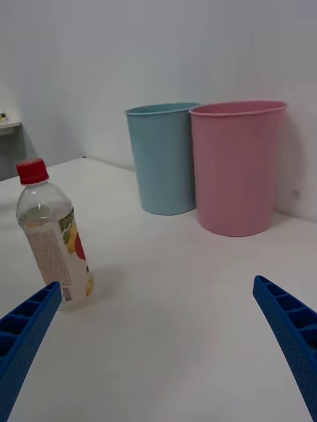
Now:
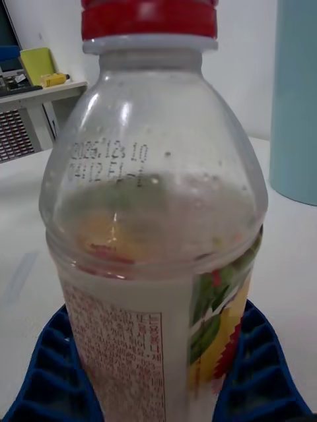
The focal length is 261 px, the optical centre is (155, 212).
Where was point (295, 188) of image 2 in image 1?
[148, 206]
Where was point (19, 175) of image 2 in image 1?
out of view
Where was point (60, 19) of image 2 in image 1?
out of view
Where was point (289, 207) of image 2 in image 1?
[145, 216]
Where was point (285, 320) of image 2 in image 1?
[123, 262]
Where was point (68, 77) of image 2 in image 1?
[3, 116]
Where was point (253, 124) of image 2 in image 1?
hidden
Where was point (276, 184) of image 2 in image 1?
[142, 204]
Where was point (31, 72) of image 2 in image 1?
out of view
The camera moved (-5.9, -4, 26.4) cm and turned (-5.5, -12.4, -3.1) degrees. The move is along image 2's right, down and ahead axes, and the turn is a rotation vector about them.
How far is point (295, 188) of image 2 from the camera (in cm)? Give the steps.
Same point in image 1: (148, 206)
Lens distortion: small
Without the rotation = (148, 206) rotated by (5.5, 12.4, 3.1) degrees = (206, 182)
Disparity in x = 206 - 295 = -89 px
Pixels from centre = 206 - 155 = 51 px
Depth = (focal length * move right - pixels from centre * move ahead) / disparity = (261 * (-5.9) - 51 * 26.4) / (-89) = (-1539.9 - 1346.4) / (-89) = -2886.3 / (-89) = 32.4 cm
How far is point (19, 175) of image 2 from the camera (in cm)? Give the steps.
Same point in image 1: out of view, so can't triangulate
Depth: about 58.4 cm
